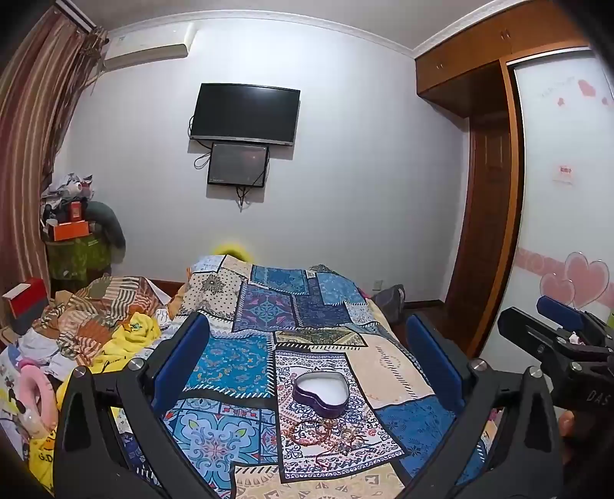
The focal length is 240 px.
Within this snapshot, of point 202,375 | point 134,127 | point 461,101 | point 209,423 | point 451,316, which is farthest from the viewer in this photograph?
point 451,316

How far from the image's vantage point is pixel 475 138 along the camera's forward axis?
5.546 ft

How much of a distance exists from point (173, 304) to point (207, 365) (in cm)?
47.1

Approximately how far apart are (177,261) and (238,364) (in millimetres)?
1399

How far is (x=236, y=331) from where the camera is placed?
2.086ft

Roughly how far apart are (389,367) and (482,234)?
1846 mm

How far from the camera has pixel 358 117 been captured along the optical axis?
160.5 centimetres

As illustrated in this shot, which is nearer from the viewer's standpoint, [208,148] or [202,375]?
[202,375]

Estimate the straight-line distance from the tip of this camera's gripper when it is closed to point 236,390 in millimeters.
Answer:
343

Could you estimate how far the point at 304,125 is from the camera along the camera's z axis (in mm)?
1544

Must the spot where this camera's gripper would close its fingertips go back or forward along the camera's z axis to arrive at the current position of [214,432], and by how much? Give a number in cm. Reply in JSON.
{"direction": "forward", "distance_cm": 11.7}

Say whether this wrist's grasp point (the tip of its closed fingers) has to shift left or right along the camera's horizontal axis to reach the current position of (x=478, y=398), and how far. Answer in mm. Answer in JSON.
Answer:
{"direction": "right", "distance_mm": 54}

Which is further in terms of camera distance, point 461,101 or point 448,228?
point 448,228

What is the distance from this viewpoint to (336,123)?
158.4cm

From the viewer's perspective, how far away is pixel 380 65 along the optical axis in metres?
1.529

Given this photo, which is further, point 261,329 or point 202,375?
point 261,329

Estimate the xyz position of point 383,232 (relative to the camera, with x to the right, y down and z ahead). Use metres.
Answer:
(0.615, -0.122, 1.859)

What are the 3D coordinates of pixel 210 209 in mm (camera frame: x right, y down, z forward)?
(-678, -268, 1540)

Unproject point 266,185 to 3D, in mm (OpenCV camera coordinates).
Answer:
(-284, -427, 1588)

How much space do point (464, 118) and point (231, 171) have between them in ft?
7.575

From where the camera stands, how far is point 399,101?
1637mm

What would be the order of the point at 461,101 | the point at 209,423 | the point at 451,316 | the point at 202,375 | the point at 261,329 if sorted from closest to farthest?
the point at 209,423 → the point at 202,375 → the point at 261,329 → the point at 461,101 → the point at 451,316

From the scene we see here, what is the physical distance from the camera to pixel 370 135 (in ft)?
5.436

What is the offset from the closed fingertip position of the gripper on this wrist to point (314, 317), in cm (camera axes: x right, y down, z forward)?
(2.4, 21.5, 68.8)

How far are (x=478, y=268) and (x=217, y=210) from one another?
219.7 centimetres

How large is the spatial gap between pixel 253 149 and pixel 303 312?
1.127 m

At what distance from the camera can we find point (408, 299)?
2098mm
